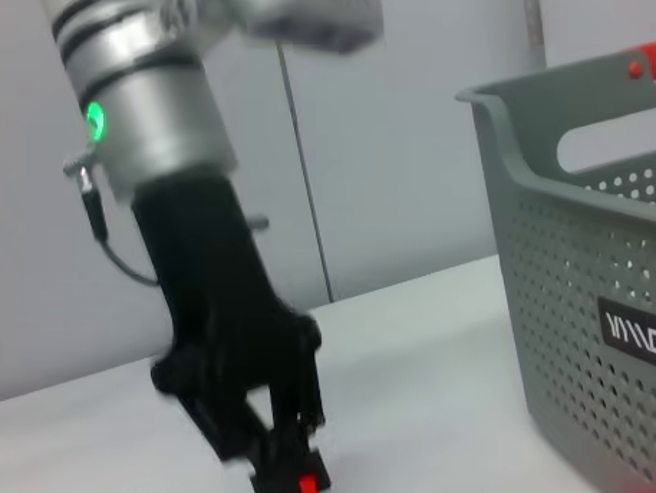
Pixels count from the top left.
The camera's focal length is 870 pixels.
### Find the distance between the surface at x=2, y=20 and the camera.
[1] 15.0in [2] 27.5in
2

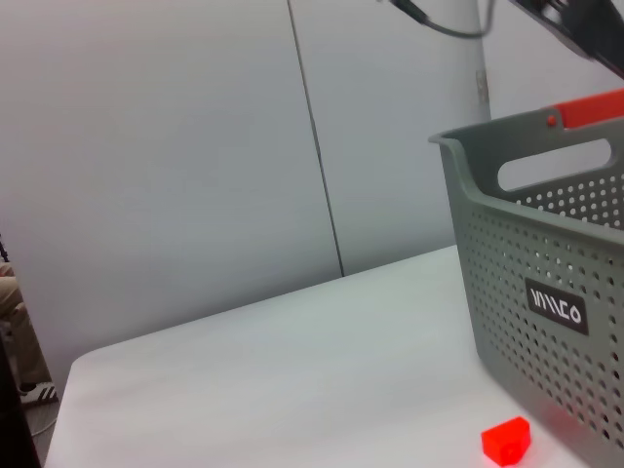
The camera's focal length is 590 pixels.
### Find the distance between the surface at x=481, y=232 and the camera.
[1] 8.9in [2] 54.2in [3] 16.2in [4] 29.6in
3

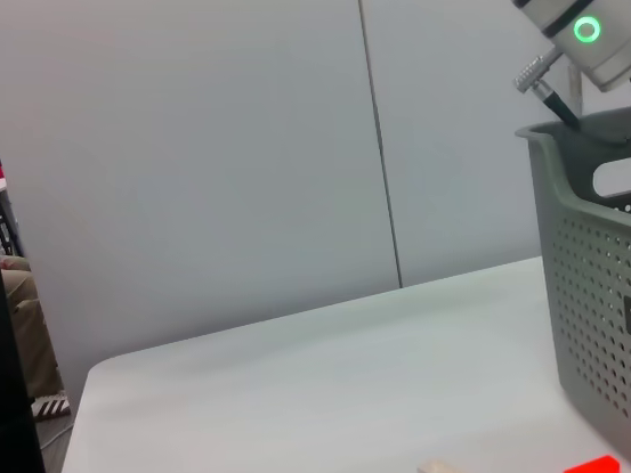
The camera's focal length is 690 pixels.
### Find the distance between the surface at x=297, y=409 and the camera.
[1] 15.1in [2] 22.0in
2

